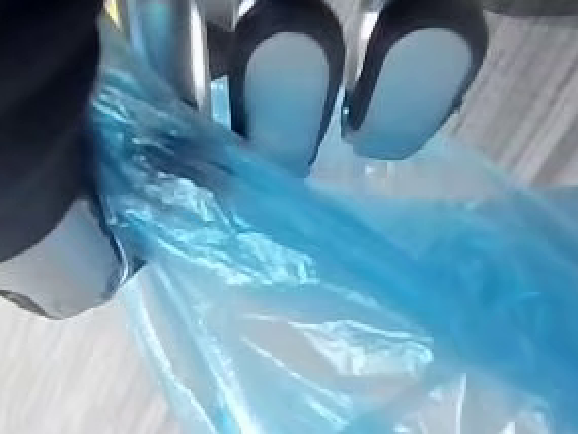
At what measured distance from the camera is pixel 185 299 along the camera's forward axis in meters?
0.105

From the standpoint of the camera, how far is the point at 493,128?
2.949ft

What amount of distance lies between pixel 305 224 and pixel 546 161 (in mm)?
776

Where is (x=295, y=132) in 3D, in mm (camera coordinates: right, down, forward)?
(1, -12, 91)

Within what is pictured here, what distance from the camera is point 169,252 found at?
0.098 meters

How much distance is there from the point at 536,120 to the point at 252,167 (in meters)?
0.820

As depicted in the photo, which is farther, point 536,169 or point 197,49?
point 536,169

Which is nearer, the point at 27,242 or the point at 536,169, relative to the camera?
the point at 27,242

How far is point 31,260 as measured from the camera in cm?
8.5

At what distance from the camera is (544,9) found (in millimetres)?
893

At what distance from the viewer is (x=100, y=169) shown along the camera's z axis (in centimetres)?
8.9

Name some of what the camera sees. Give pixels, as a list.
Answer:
- blue film [447, 351]

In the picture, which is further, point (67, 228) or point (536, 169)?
point (536, 169)

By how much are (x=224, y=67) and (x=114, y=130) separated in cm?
1.9

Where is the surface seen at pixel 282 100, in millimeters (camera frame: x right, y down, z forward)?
(-1, -16, 86)

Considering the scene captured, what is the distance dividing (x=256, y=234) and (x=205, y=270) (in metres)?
0.011

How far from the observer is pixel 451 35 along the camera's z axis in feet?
0.290

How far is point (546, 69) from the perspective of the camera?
0.856m
